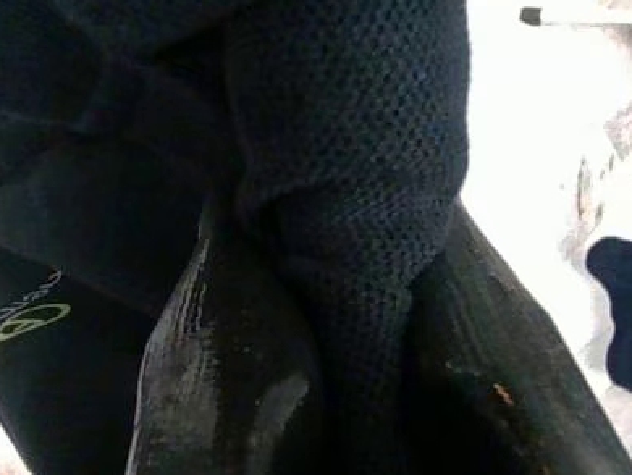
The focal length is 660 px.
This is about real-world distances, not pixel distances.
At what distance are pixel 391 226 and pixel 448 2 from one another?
0.066 ft

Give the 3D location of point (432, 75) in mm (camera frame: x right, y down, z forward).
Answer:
(10, -14, 57)

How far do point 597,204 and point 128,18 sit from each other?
1178 mm

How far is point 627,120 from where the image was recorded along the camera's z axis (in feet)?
3.760

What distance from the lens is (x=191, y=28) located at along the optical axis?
2.35 inches

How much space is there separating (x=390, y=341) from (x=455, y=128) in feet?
0.066

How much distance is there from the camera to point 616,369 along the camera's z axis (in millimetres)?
1091

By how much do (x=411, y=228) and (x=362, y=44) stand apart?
0.017 metres

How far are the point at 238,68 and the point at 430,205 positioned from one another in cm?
2.2

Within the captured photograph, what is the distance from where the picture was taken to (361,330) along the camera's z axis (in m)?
0.060

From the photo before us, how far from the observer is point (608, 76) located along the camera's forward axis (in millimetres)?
1112

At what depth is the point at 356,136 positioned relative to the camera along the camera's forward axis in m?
0.056

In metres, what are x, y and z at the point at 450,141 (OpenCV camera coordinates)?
(0.012, -0.009, 0.059)

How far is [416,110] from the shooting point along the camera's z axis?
57mm

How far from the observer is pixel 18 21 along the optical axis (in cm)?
8.4

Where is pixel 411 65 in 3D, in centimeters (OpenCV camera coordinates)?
(0.8, -1.5, 5.6)

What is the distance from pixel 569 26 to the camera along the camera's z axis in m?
1.058
